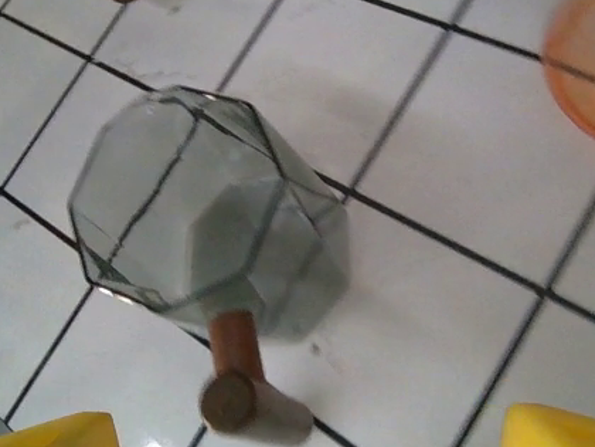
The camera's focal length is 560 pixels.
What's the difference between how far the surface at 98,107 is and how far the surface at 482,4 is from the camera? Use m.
0.058 meters
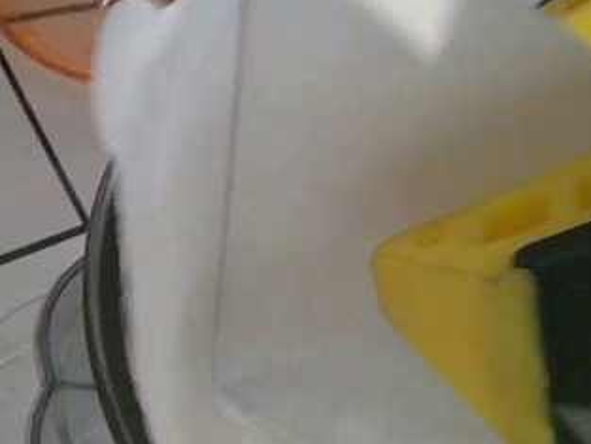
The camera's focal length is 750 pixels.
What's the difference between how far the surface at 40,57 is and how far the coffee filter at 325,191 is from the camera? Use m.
0.195 meters
